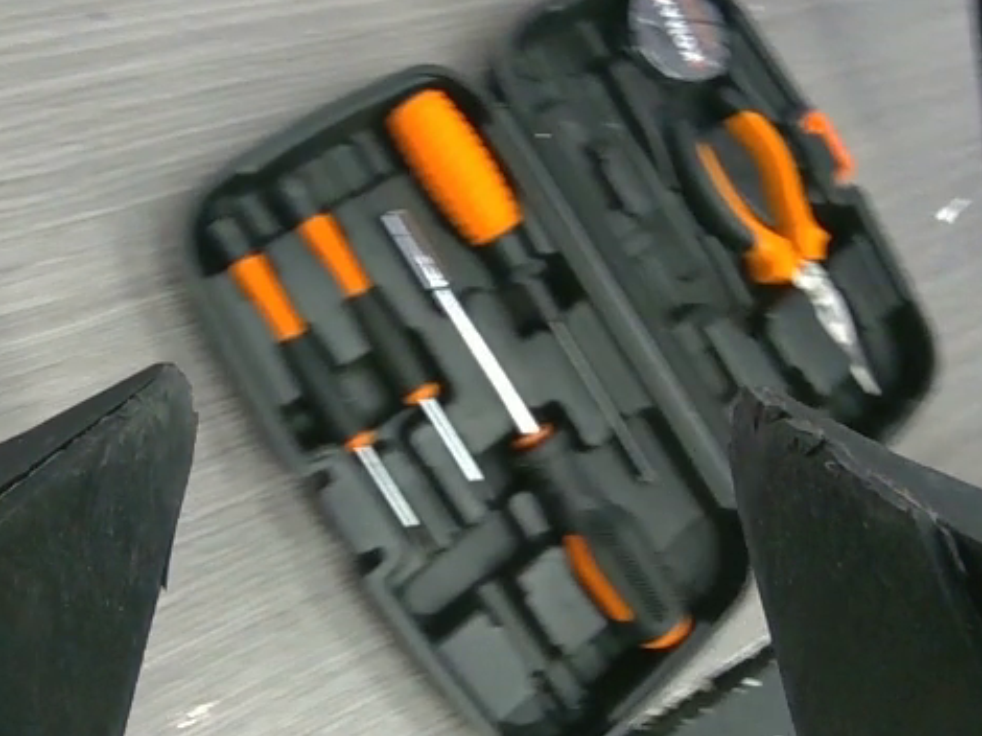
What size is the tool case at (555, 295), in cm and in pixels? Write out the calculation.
Real size ≈ 24.9 cm
Edge pixels: (407, 70), (747, 586)
Apparent size = √((747 - 407)² + (586 - 70)²) = 618 px
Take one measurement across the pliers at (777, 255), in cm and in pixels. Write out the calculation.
Real size ≈ 4.6 cm
Edge pixels: (743, 271), (827, 233)
Apparent size = √((827 - 743)² + (271 - 233)²) = 92 px
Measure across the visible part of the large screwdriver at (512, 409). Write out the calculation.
Real size ≈ 19.9 cm
Edge pixels: (383, 215), (670, 647)
Apparent size = √((670 - 383)² + (647 - 215)²) = 519 px
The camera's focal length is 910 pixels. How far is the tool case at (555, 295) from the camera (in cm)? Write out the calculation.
Depth = focal length · real size / apparent size = 910 · 24.9 / 618 = 36.7 cm
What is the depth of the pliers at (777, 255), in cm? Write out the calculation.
Depth = focal length · real size / apparent size = 910 · 4.6 / 92 = 45.5 cm
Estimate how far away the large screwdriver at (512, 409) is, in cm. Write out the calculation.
Depth = focal length · real size / apparent size = 910 · 19.9 / 519 = 34.9 cm
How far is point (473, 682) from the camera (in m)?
0.321
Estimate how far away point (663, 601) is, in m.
0.345
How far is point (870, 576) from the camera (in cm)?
9.5
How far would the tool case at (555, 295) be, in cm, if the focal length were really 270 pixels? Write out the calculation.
Depth = focal length · real size / apparent size = 270 · 24.9 / 618 = 10.9 cm
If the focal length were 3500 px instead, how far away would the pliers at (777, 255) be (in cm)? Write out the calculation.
Depth = focal length · real size / apparent size = 3500 · 4.6 / 92 = 175.0 cm
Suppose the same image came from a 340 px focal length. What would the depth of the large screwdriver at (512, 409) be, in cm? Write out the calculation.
Depth = focal length · real size / apparent size = 340 · 19.9 / 519 = 13.0 cm
